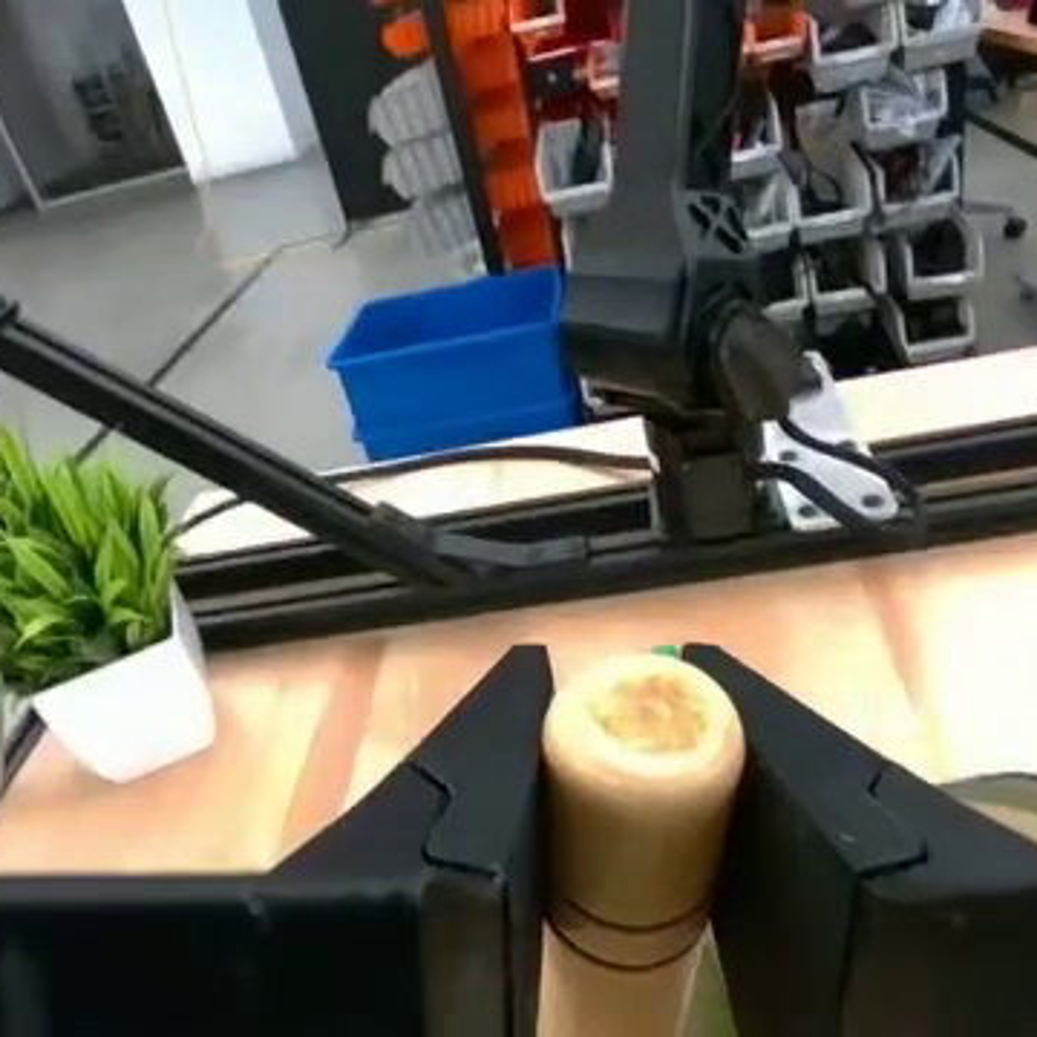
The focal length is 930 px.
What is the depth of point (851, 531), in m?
0.44
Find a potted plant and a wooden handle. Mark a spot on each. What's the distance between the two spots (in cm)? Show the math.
Potted plant: at (61, 557), depth ≈ 37.5 cm
Wooden handle: at (643, 730), depth ≈ 7.8 cm
Offset across the image ≈ 19.5 cm
Depth offset = 37.5 − 7.8 = 29.7 cm
Total distance = √(offset across the image² + depth offset²) = √(19.5² + 29.7²) = 35.5 cm
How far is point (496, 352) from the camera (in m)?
2.03
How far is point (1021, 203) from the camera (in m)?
3.01
